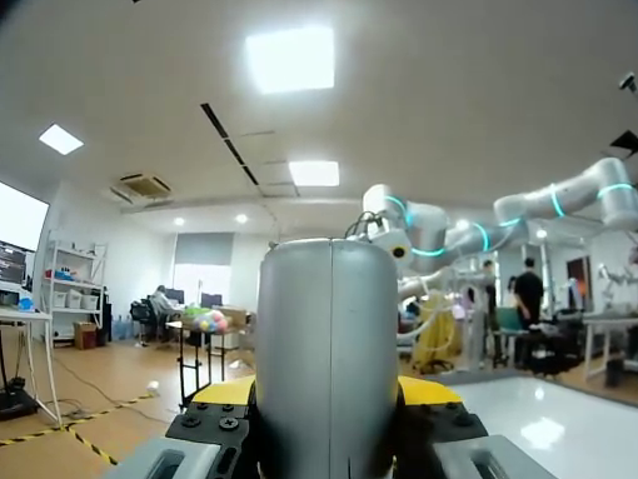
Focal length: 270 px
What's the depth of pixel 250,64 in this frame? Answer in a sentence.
I'd say 1.658 meters.

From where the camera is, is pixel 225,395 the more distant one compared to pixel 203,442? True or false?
true

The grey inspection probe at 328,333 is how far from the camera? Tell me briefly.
About 0.072 meters from the camera.

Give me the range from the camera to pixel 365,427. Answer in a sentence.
It's 0.065 meters away.

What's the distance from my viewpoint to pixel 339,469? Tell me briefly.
Approximately 0.059 meters.

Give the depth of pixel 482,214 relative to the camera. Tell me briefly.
Depth: 3.953 meters.

